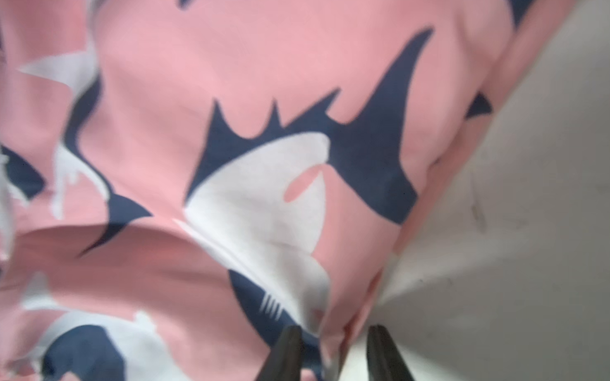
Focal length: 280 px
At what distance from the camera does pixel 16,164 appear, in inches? Roughly 5.6 in from the viewpoint.
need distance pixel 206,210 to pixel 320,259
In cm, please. Looks like 4.5 cm.
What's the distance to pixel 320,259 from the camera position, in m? 0.097 m, roughly.
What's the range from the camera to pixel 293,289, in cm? About 10.0 cm from the camera.
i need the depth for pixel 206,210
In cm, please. Looks like 10.5 cm.
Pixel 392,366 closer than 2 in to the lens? No
